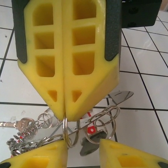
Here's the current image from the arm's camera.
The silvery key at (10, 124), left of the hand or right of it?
Left

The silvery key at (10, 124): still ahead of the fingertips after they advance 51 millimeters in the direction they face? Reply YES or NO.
YES

